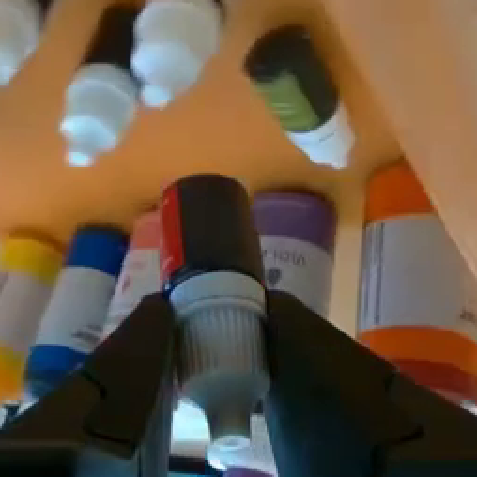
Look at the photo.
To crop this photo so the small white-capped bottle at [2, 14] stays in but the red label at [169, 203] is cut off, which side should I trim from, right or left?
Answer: right
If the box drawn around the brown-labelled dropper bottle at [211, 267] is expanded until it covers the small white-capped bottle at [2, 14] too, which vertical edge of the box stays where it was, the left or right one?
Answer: right
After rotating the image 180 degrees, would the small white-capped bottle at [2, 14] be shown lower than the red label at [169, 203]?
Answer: yes
